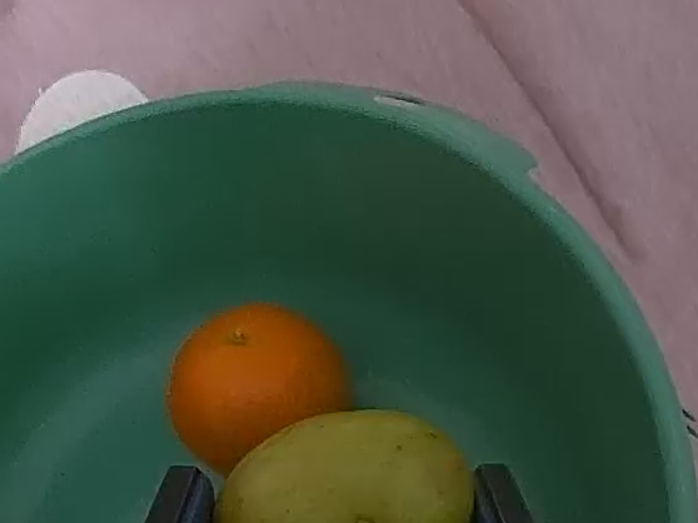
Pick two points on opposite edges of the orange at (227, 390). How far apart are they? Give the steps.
Actual size: about 4.4 cm
Edge pixels: (170, 421), (327, 337)
Size in the image = sqrt((327 - 170)^2 + (421 - 337)^2) = 178 px
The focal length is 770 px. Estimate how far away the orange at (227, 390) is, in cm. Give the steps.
Depth = focal length * actual size / size in the image = 770 * 4.4 / 178 = 19.0 cm
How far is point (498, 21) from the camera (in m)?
0.268
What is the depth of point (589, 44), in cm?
25.4
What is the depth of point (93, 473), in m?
0.214
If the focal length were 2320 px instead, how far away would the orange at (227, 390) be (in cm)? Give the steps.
Depth = focal length * actual size / size in the image = 2320 * 4.4 / 178 = 57.3 cm
